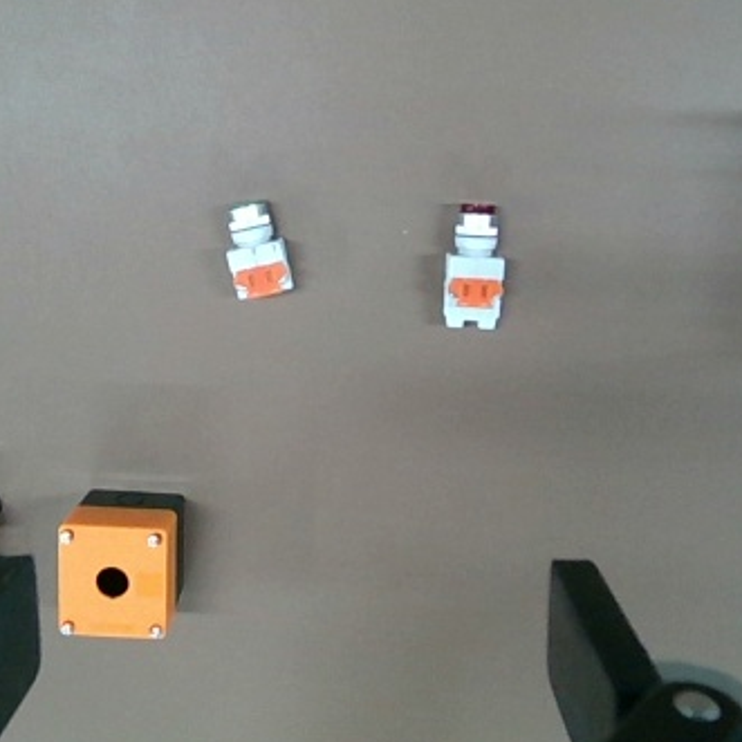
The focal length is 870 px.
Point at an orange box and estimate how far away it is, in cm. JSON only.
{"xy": [119, 545], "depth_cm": 56.8}
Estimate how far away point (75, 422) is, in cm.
61.9
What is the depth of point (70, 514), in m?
0.629
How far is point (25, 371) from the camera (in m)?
0.613
